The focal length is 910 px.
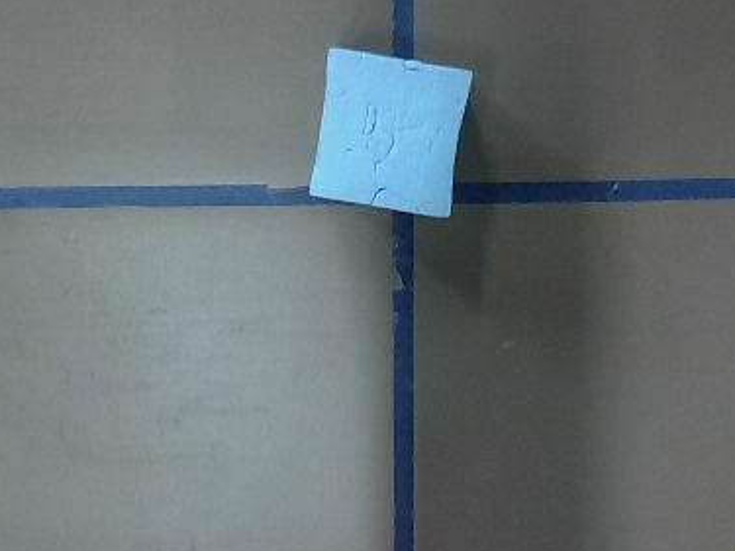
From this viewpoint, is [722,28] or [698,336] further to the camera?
[698,336]

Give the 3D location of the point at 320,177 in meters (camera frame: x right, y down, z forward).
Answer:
(-0.019, -0.040, 0.371)

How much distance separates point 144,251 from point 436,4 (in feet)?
0.589

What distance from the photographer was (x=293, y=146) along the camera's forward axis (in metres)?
0.426

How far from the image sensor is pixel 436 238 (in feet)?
1.426

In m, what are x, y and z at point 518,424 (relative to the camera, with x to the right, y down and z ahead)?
(0.075, 0.074, 0.453)

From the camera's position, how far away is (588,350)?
446 mm

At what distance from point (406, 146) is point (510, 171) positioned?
3.14 inches

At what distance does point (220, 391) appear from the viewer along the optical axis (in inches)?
17.71

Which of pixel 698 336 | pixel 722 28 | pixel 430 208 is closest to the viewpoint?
pixel 430 208

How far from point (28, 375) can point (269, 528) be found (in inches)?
5.54

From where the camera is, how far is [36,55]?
0.418 m

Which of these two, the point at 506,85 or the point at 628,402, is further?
the point at 628,402

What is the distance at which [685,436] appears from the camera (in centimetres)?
45.4

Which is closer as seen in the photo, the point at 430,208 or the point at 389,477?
the point at 430,208

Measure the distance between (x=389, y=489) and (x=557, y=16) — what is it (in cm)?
24.4

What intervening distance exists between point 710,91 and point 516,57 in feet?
0.305

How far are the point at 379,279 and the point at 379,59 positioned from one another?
0.117 metres

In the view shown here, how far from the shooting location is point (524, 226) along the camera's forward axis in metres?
0.434

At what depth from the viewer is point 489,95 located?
42.1 centimetres

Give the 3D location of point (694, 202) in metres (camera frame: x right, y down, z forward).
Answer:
(0.157, -0.035, 0.431)

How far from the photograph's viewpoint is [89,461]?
457 mm

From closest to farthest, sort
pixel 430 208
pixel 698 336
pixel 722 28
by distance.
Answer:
1. pixel 430 208
2. pixel 722 28
3. pixel 698 336
